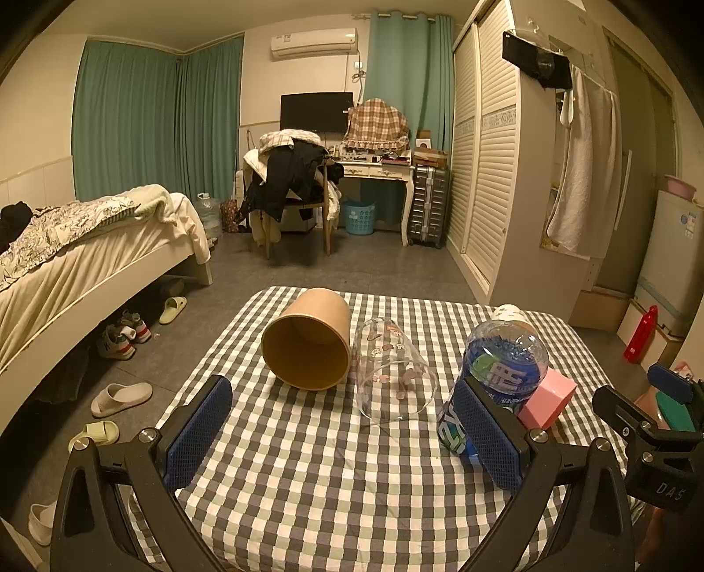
The brown paper cup near (307, 341) or the pink faceted cup near (548, 403): which one is farther away from the camera?
=> brown paper cup
how far past the blue plastic cup near (502, 377) is the wardrobe near (488, 175), depth-wise
I need it in m.
=> 1.28
Which one is closer up, point (416, 181) or the checked tablecloth near (307, 462)?
=> checked tablecloth near (307, 462)
Estimate how far from the lens point (359, 78) is. I need it in m.
=> 2.03
